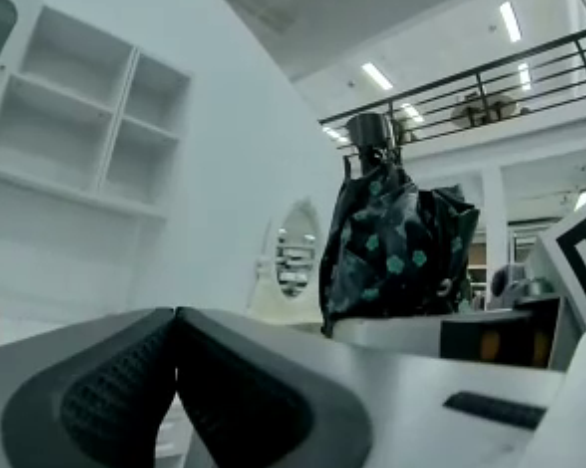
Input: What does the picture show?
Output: A gripper's two fingers point into a bright indoor space with a dark flower-patterned fabric item, a small oval mirror, white shelves and an upper-level railing.
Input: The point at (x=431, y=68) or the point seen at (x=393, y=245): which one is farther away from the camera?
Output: The point at (x=431, y=68) is deeper.
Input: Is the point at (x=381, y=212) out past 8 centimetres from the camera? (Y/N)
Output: Y
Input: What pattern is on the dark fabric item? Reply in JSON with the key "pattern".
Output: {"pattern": "flowers"}
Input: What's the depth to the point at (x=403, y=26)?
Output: It's about 494.0 centimetres away.
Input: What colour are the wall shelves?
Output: The wall shelves are white.
